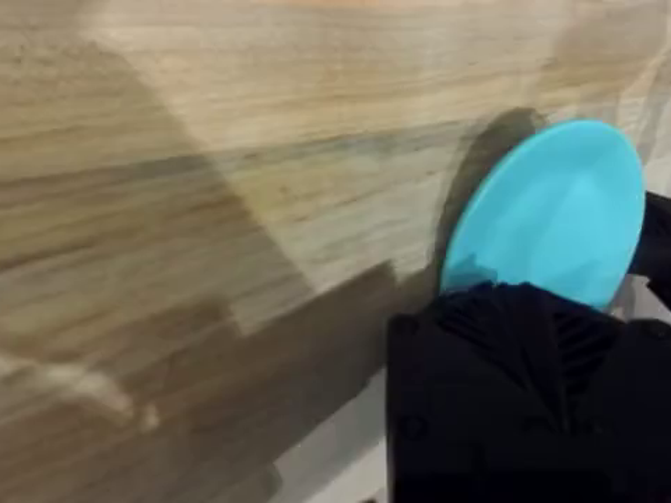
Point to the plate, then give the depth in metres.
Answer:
(545, 210), 0.191 metres

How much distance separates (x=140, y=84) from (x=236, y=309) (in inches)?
2.24

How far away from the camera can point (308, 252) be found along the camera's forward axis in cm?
14.4

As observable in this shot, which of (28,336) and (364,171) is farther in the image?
(364,171)

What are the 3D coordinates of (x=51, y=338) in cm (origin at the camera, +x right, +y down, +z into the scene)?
(-5.5, 1.7, 10.4)

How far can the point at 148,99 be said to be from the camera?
0.11 m

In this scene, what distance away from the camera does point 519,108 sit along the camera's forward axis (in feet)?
0.67

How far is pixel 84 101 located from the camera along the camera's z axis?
98mm

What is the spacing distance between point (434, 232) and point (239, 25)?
9.3 cm

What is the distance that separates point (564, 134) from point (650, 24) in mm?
167

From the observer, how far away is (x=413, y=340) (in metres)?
0.15

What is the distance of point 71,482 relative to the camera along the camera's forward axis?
114mm

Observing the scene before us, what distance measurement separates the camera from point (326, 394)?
163 millimetres

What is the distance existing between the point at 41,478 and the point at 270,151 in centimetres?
8.6

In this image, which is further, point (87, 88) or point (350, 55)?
point (350, 55)

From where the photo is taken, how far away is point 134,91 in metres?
0.10

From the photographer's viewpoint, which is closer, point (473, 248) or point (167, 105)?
point (167, 105)

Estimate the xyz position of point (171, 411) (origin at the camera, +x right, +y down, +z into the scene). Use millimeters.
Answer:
(-39, 39, 126)
